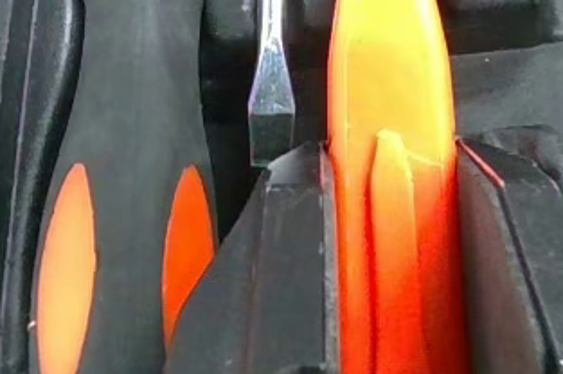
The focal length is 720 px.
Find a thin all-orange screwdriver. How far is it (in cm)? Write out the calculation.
Position in the image: (391, 236)
Endpoints: (334, 171), (456, 167)
Size in the image = √((456 − 334)² + (171 − 167)²) = 122 px
Actual size ≈ 1.5 cm
Distance from the camera = focal length × actual size / size in the image = 720 × 1.5 / 122 = 8.9 cm
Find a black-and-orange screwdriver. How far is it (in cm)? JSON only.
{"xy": [119, 236], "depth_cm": 9.5}
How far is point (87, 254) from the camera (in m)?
0.10
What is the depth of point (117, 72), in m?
0.10
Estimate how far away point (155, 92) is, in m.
0.10
